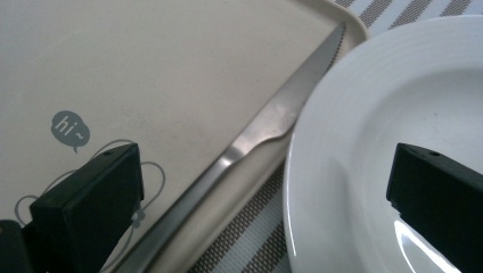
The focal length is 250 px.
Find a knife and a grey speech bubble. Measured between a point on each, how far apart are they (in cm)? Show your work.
Knife: at (270, 125), depth ≈ 14.9 cm
Grey speech bubble: at (70, 129), depth ≈ 15.4 cm
Difference across the image ≈ 12.5 cm
Depth difference = 15.4 - 14.9 = 0.5 cm
Straight-line distance = √(difference across the image² + depth difference²) = √(12.5² + 0.5²) = 12.5 cm
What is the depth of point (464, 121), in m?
0.142
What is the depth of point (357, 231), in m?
0.115
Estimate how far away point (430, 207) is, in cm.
7.4
